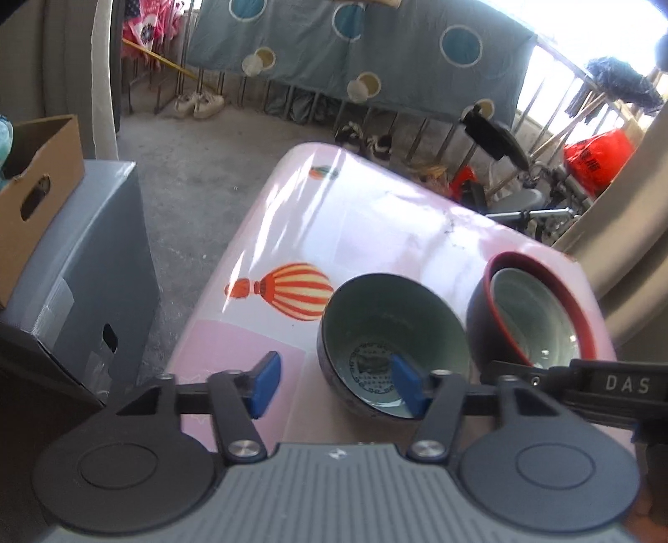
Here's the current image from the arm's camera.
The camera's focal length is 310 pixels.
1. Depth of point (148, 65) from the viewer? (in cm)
Around 128.0 cm
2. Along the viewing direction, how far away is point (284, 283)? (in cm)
Around 27.4 cm
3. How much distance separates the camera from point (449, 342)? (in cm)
Around 21.1 cm
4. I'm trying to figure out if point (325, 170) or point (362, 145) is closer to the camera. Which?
Point (325, 170)
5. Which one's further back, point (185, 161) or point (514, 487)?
Point (185, 161)
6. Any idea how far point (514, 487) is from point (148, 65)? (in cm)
Around 219.6 cm
